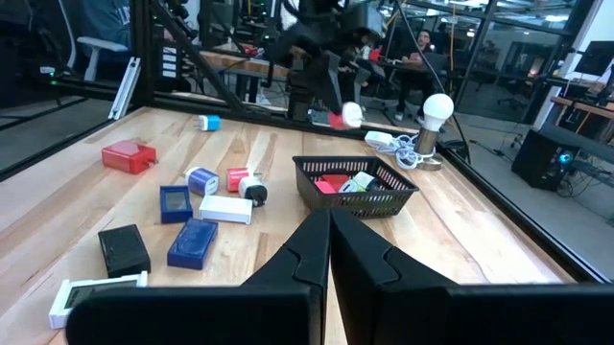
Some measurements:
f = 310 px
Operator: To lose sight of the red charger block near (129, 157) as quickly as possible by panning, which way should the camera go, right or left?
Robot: Right
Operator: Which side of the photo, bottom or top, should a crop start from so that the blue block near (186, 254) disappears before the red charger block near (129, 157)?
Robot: Bottom
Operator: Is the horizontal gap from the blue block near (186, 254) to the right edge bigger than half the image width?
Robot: Yes
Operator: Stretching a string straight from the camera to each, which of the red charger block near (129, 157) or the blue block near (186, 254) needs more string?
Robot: The red charger block
